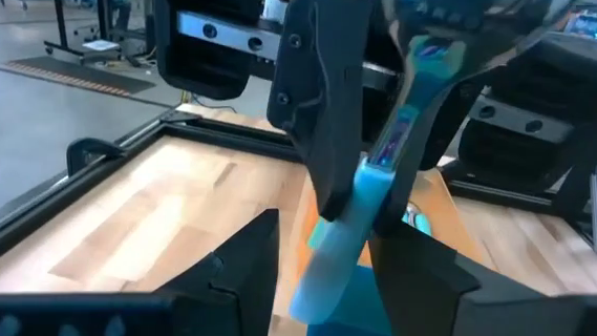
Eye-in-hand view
**Question:** Measure how much further back point column 142, row 80 is relative to point column 82, row 126. Reply in plain English.
**Answer:** The difference in camera distance, point column 142, row 80 minus point column 82, row 126, is 1.09 meters.

**Question:** Measure how much further back point column 88, row 121 is relative to point column 412, row 49. Reply in plain English.
**Answer:** The difference in camera distance, point column 88, row 121 minus point column 412, row 49, is 2.49 meters.

**Question:** Measure how much further back point column 286, row 239 is relative to point column 541, row 50. Reply in plain English.
**Answer:** The difference in camera distance, point column 286, row 239 minus point column 541, row 50, is 0.29 meters.

**Question:** Could you estimate how far point column 9, row 87 is from the camera? Reply in plain English.
**Answer:** Point column 9, row 87 appears at a camera distance of 2.86 meters.

